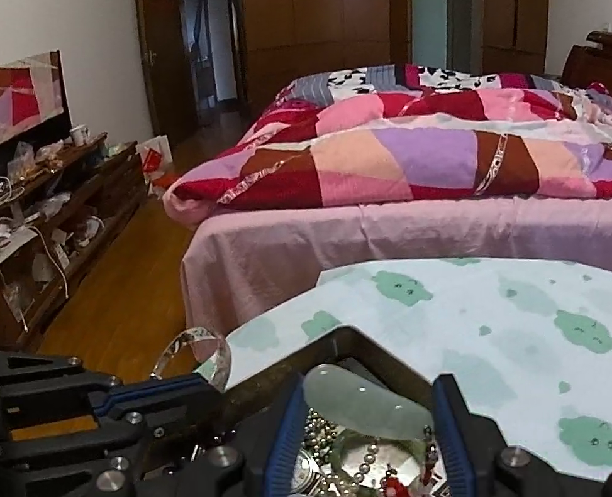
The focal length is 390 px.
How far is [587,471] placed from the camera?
176 mm

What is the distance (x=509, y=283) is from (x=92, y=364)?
1308 mm

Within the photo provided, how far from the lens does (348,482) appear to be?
0.633ft

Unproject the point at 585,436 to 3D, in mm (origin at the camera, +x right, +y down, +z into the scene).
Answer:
(199, 134, 199)

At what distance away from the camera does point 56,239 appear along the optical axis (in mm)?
1474

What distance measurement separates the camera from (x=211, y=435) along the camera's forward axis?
0.230 metres

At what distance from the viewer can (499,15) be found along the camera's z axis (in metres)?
2.479

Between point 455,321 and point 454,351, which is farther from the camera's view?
point 455,321

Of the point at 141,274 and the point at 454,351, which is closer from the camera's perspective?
the point at 454,351

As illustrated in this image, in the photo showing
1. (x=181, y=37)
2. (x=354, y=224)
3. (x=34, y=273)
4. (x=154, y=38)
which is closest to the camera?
(x=354, y=224)

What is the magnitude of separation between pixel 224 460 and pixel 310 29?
3.289 meters

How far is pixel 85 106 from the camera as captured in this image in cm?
212.5

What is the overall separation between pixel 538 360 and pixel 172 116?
3.704m

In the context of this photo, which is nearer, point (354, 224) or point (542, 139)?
point (354, 224)

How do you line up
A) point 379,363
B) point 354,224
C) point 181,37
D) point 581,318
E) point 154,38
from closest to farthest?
point 379,363, point 581,318, point 354,224, point 154,38, point 181,37

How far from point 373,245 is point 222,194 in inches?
14.65

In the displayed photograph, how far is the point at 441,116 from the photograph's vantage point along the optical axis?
1.018 metres

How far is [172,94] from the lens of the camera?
3.351 m

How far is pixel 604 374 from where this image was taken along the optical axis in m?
0.237

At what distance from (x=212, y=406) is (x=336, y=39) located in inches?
127.16

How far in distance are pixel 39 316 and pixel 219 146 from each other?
7.855ft

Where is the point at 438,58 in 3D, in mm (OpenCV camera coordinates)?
(1273, -1991, 3440)

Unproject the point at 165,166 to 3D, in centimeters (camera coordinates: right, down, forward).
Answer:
(-111.7, -65.0, 285.1)
